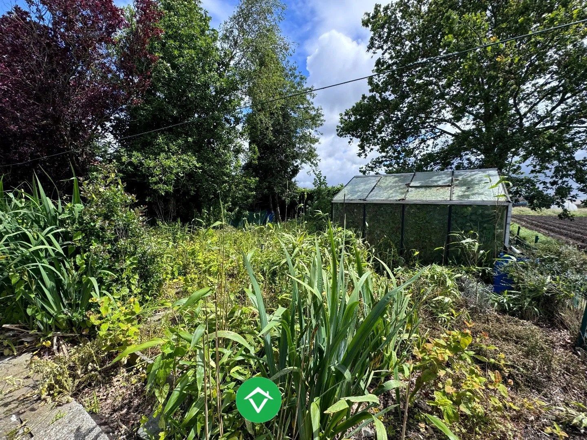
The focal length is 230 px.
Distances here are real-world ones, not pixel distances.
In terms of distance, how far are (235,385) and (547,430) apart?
1691mm

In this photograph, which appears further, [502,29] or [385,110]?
[385,110]

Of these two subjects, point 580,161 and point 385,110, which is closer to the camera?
point 580,161

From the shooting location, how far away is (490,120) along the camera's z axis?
23.8 ft

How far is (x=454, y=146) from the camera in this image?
8.00 m

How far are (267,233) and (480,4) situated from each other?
10.5m

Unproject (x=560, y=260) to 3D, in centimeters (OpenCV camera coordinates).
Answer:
(332, 51, 293)

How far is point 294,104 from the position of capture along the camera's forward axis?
10.2 m

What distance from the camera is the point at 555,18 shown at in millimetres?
6152

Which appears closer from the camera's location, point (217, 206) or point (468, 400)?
point (468, 400)

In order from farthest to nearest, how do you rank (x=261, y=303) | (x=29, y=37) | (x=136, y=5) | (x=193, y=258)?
(x=136, y=5) > (x=29, y=37) > (x=193, y=258) > (x=261, y=303)

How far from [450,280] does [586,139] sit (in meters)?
8.49

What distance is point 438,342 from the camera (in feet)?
4.36

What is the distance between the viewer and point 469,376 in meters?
1.26

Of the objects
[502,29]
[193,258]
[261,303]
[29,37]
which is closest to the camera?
[261,303]

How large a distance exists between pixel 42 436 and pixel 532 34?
17.9 ft

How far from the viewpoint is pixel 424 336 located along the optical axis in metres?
1.56

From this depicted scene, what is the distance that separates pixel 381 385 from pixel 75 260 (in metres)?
2.40

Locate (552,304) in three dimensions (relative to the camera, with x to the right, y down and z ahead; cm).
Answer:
(277, 90, 251)

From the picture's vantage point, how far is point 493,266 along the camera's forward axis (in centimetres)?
370

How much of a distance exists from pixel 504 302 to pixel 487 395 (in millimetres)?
1691

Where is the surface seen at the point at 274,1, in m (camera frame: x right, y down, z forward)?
(-0.69, -7.93, 8.51)

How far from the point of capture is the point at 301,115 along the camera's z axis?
10.6 m
